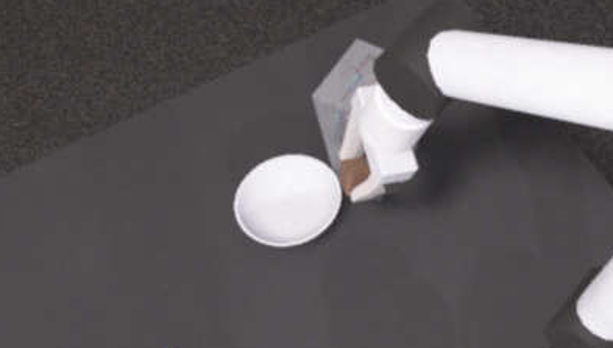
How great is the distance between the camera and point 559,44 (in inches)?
26.66

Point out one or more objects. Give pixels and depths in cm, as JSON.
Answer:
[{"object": "bowl", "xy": [287, 200], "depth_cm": 118.5}, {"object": "cube", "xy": [353, 174], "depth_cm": 103.2}]

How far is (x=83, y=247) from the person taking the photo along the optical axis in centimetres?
120.4

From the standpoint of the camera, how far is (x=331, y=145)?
3.703 feet

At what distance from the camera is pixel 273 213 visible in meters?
1.18

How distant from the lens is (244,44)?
2211 mm

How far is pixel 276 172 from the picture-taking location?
1.19 metres

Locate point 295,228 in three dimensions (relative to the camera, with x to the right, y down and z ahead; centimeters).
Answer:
(-1.3, 6.4, 116.0)

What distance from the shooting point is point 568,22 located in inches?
82.14

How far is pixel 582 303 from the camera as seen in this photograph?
0.84m
